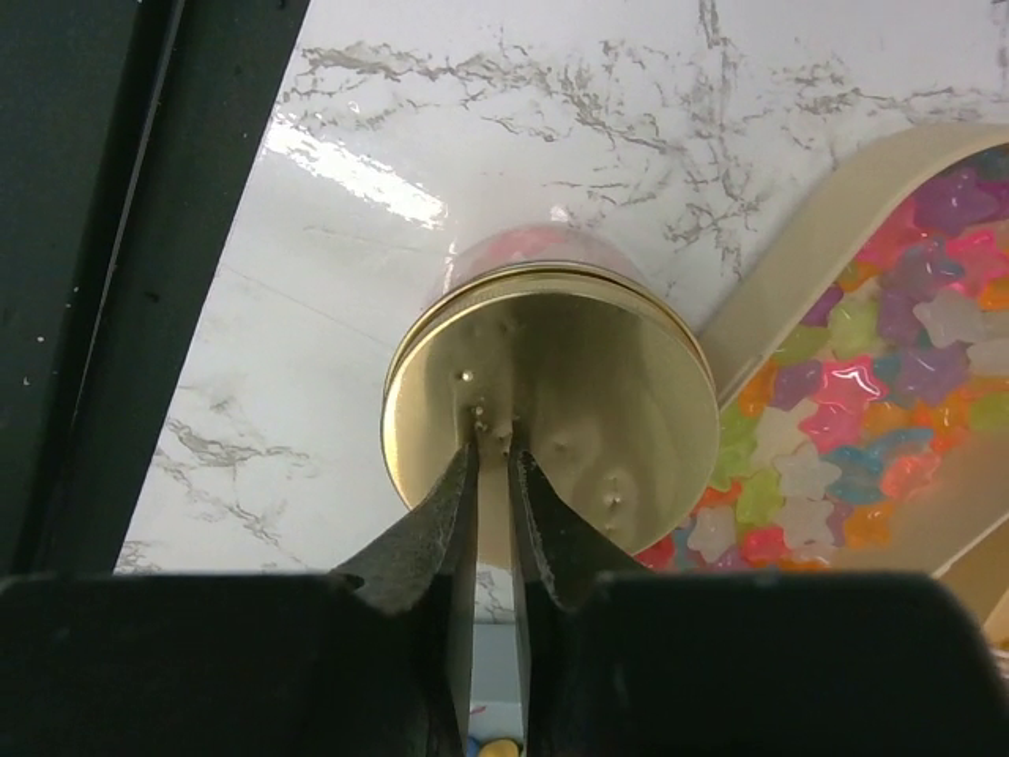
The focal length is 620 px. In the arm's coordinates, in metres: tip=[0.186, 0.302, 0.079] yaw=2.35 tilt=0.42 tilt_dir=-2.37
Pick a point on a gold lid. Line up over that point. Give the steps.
Gold lid: at (565, 347)
Going straight down, the gripper lands at: (494, 465)
Error right in the picture ≈ 0.016 m
Error up in the picture ≈ 0.031 m
Picture right, in the arm's axes = (cos(yaw), sin(yaw)) = (cos(2.35), sin(2.35)) = (-0.703, 0.711)
Picture up, in the arm's axes = (-sin(yaw), cos(yaw)) = (-0.711, -0.703)
Move = error right * picture right + error up * picture up = 0.016 * (-0.703, 0.711) + 0.031 * (-0.711, -0.703) = (-0.033, -0.010) m
New position = tip + move = (0.186, 0.302) + (-0.033, -0.010) = (0.153, 0.292) m
Distance to move = sqrt((-0.033)^2 + (-0.010)^2) = 0.034 m
Lined up before moving (within 0.02 m)? 0.034 >= 0.02, so no
